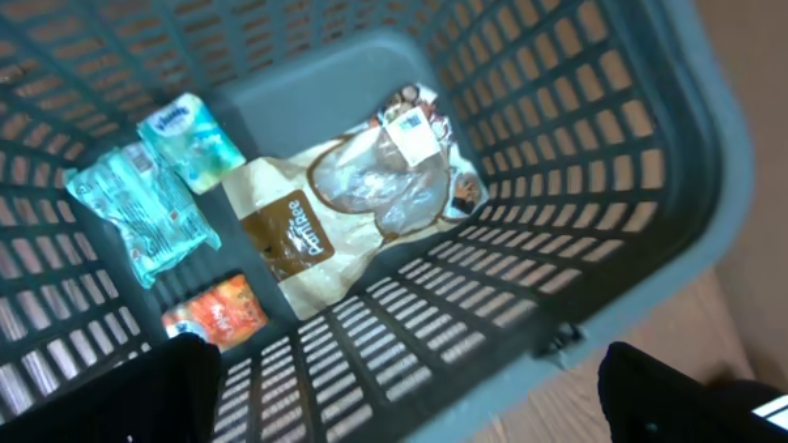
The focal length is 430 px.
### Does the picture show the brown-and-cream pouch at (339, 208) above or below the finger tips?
Above

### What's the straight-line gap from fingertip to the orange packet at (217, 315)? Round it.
0.32 metres

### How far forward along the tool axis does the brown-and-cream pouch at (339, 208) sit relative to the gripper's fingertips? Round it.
0.28 metres

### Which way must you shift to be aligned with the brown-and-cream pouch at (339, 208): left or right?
Left

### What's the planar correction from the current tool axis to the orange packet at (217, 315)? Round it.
0.16 metres left; 0.17 metres down

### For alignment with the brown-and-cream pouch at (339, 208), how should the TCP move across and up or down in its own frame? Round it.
0.06 metres left; 0.10 metres down

